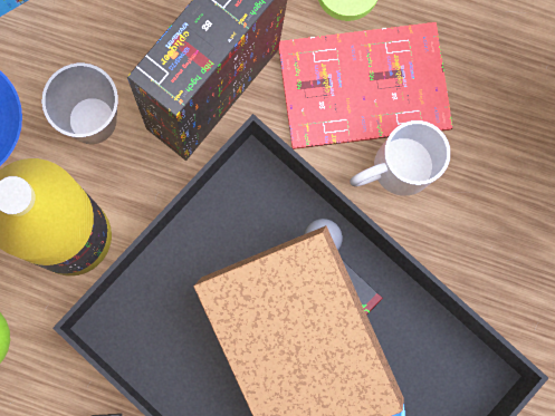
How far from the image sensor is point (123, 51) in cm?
113.8

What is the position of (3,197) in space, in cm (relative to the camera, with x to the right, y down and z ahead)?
(-21.6, -0.8, 80.0)

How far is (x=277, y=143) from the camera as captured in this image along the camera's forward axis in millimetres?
1063

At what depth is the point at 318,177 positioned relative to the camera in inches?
41.50

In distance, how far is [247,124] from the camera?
105.8 cm

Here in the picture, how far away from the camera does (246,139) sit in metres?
1.13

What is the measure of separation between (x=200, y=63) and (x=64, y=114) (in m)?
0.25

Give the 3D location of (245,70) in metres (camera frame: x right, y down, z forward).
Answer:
(-0.033, -0.141, 1.049)

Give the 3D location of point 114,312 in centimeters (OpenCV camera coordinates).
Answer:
(-17.6, 11.3, 109.7)

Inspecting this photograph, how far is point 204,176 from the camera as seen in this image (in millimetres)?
1074

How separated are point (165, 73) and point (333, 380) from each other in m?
0.34

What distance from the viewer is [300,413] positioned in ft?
3.31

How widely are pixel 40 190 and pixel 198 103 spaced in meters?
0.19

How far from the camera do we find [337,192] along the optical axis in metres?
1.05

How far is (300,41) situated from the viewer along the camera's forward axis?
1139mm
